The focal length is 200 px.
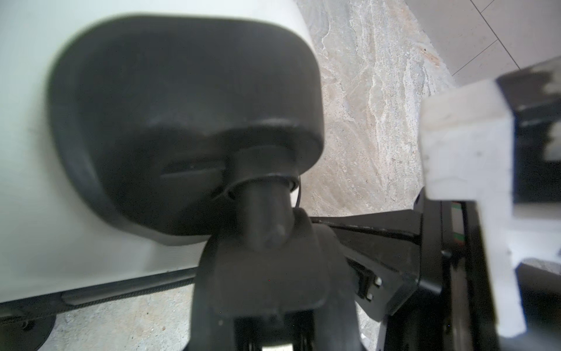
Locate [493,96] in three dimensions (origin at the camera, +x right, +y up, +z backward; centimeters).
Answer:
(6.5, 2.4, -5.7)

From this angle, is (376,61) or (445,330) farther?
(376,61)

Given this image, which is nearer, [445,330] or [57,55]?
[57,55]

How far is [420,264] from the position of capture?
10.0 cm

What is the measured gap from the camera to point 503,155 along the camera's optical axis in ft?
0.170

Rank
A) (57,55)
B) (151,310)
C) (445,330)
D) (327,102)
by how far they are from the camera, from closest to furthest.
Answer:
(57,55), (445,330), (151,310), (327,102)

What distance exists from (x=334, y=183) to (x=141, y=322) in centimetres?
29.6

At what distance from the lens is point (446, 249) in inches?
4.00

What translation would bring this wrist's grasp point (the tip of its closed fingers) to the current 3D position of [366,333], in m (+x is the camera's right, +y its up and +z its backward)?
(0.126, -0.128, -0.161)

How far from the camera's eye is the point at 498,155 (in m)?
0.052

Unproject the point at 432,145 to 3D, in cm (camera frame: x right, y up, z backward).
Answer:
(4.9, 1.1, -5.9)

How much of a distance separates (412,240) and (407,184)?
25.2cm

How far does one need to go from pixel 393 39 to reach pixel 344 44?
112 mm

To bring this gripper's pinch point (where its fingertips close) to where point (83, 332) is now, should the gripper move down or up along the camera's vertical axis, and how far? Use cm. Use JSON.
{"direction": "down", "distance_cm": 9.9}

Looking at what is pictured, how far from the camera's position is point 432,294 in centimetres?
9.6

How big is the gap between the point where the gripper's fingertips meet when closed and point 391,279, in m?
0.069

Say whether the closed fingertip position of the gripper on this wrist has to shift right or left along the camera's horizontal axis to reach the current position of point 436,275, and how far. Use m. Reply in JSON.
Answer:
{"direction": "right", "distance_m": 0.082}

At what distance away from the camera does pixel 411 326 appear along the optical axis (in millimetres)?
104

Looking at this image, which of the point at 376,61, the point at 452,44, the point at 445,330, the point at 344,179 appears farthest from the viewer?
the point at 452,44

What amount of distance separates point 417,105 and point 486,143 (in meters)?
0.398

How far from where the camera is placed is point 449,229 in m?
0.106

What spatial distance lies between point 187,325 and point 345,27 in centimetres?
52.8

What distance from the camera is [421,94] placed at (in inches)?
14.65

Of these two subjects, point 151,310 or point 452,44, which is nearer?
point 151,310

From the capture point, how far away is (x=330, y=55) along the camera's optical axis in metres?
0.362

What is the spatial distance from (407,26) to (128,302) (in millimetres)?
656

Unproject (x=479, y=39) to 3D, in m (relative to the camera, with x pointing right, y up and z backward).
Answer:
(0.436, 0.287, -0.412)
